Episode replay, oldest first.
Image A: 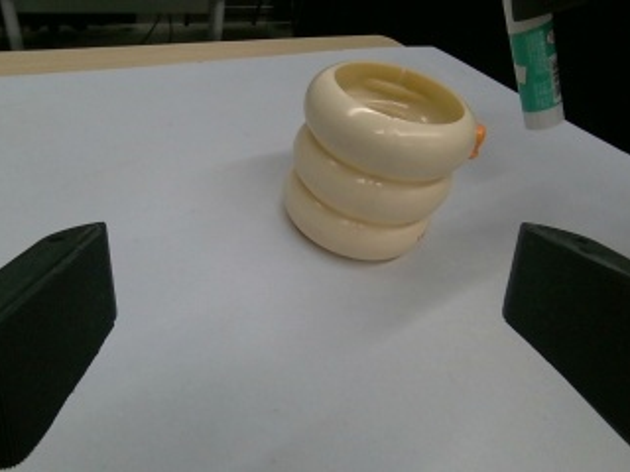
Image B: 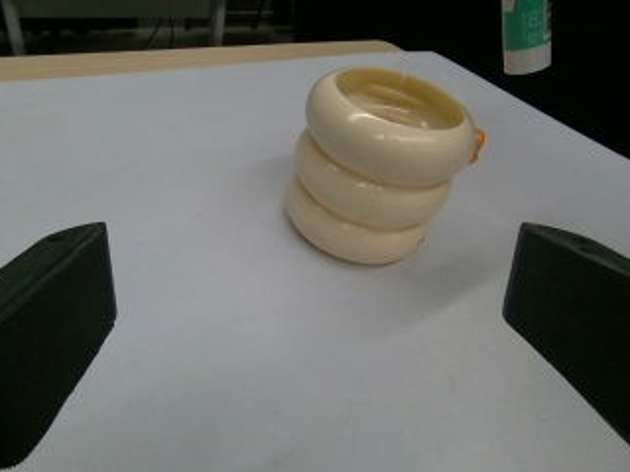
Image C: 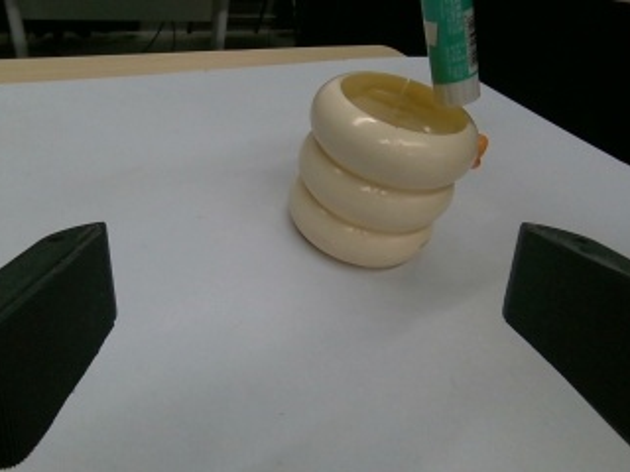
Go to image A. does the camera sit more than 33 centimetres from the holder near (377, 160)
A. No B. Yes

A

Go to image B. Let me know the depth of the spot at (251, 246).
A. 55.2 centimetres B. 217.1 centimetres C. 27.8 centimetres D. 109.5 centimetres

C

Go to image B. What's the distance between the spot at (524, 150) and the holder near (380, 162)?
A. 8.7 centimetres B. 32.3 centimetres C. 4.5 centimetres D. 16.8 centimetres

B

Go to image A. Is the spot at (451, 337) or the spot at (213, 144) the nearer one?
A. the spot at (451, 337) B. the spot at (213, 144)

A

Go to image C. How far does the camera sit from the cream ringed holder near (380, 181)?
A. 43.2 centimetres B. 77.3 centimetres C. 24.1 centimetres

C

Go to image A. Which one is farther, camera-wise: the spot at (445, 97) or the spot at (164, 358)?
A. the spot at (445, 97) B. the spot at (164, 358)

A

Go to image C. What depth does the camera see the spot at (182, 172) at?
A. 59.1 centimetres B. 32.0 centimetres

B

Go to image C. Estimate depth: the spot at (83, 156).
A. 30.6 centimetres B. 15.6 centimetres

A

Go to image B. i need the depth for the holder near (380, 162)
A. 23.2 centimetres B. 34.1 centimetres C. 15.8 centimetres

A

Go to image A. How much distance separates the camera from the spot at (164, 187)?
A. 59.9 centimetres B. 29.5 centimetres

B

